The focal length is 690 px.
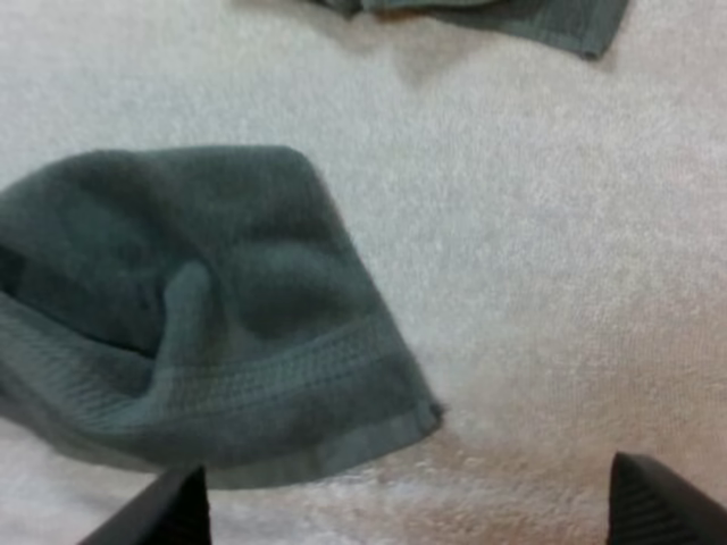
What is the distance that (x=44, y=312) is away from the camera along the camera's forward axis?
41.1cm

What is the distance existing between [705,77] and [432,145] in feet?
0.562

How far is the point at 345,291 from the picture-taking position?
401mm

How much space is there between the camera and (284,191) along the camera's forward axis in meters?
0.408

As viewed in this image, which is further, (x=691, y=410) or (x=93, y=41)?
(x=93, y=41)

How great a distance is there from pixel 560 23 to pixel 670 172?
0.119m

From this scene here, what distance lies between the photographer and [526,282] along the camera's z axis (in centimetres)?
39.8

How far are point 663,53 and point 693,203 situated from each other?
3.98 inches

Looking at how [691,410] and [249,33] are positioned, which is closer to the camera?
[691,410]

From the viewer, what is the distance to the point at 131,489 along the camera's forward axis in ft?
1.267

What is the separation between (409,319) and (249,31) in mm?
225

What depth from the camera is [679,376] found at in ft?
1.231

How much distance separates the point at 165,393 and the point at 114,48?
23.9cm

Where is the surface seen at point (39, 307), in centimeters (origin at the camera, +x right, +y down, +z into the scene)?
(-19.6, 1.4, 41.1)

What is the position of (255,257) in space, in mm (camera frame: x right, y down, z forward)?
(-70, -16, 413)

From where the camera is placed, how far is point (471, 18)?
1.476ft

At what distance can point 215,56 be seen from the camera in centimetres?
46.0

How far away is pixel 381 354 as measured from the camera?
390 millimetres

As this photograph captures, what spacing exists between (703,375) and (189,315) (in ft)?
0.947

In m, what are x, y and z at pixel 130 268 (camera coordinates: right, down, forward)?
(-0.142, -0.009, 0.409)
